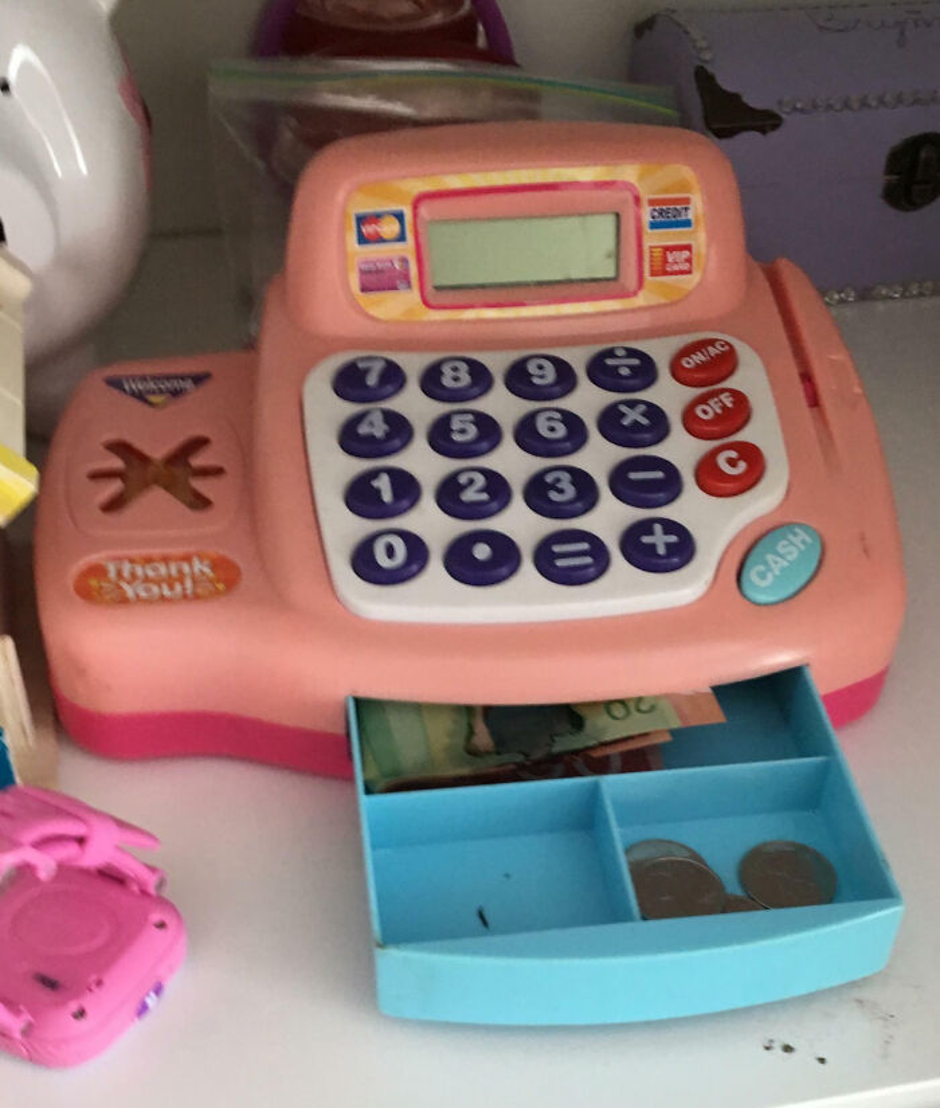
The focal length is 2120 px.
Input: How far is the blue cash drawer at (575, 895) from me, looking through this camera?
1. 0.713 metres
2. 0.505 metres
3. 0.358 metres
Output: 2
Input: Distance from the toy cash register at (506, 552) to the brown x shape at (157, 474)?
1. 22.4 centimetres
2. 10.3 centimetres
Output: 2
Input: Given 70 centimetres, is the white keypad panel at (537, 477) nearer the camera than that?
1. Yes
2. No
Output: 1
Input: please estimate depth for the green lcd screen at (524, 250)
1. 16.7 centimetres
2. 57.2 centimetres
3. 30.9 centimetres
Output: 2
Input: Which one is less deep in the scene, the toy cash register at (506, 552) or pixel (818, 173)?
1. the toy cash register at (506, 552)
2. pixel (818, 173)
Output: 1
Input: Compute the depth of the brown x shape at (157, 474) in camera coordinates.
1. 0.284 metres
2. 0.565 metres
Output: 2
